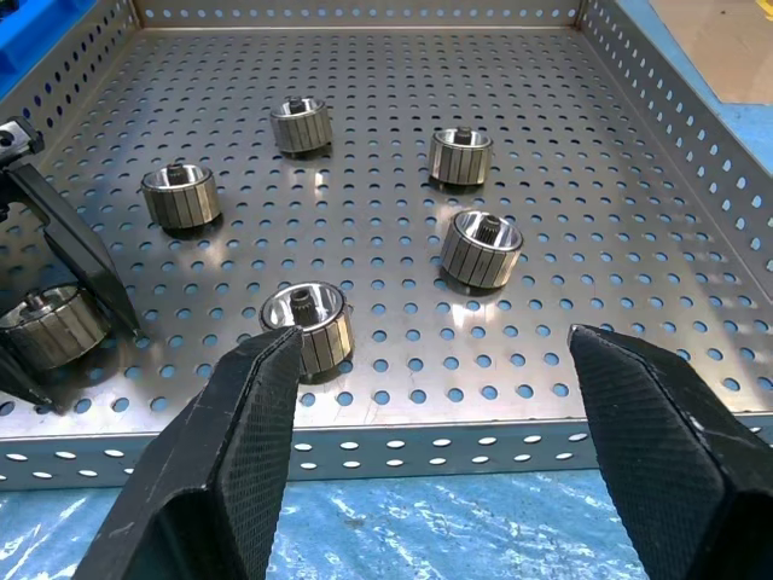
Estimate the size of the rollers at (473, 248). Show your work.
True size: about 3.4 cm
Edges: (444, 239), (516, 261)
Size in the image = sqrt((516 - 444)^2 + (261 - 239)^2) = 75 px
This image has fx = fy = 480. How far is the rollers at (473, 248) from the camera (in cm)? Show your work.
Depth = focal length * true size / size in the image = 480 * 3.4 / 75 = 21.8 cm
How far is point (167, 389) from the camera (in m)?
0.19
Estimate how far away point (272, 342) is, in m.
0.09
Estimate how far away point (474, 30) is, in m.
0.43
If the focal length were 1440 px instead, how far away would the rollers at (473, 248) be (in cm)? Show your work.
Depth = focal length * true size / size in the image = 1440 * 3.4 / 75 = 65.3 cm
